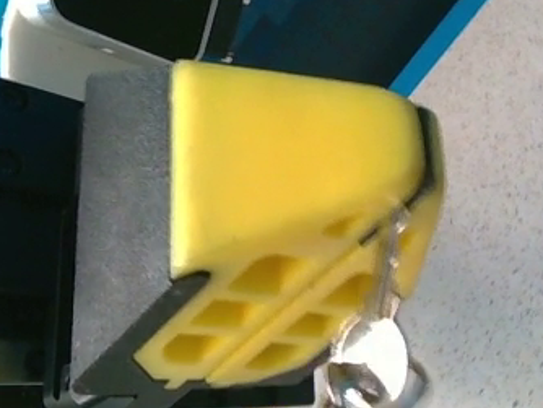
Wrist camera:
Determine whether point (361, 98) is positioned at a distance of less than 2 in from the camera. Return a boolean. False
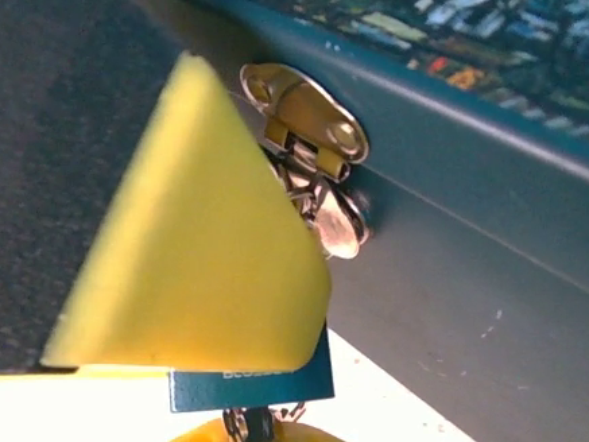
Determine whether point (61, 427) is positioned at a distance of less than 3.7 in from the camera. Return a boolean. False
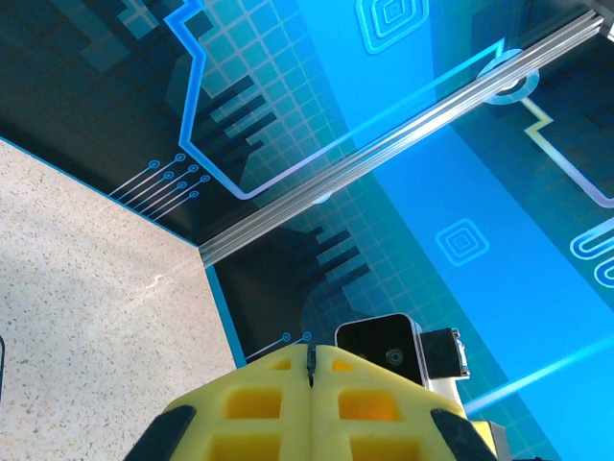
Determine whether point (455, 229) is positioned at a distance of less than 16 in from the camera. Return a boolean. False
